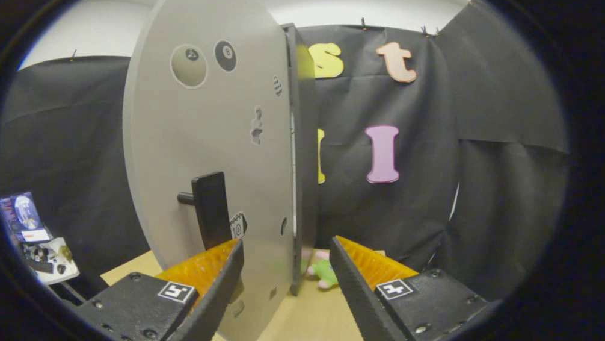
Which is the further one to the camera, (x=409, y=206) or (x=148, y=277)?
(x=409, y=206)

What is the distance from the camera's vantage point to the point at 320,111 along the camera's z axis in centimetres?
91.8

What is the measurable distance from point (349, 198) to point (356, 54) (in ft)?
2.86

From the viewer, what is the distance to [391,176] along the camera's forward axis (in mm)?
888

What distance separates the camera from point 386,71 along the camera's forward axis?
2.633ft

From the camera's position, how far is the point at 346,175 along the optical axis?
3.077ft

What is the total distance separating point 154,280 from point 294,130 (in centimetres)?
40.4

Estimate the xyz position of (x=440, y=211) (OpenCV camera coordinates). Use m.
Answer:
(0.770, 0.258, 0.837)

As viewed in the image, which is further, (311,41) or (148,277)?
(311,41)

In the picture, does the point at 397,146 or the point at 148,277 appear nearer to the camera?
the point at 148,277

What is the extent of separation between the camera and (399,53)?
2.485ft

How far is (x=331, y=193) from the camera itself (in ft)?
3.17

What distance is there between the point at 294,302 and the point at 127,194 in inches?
49.92

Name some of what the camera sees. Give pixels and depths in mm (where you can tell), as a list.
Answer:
- shoes (323, 271): 612 mm
- door (207, 144)
- table (304, 331)

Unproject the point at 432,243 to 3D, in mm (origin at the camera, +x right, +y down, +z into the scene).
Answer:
(789, 494, 865)

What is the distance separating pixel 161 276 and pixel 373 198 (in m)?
0.97

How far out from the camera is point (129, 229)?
90.1 cm

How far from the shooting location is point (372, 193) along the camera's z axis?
0.93 m
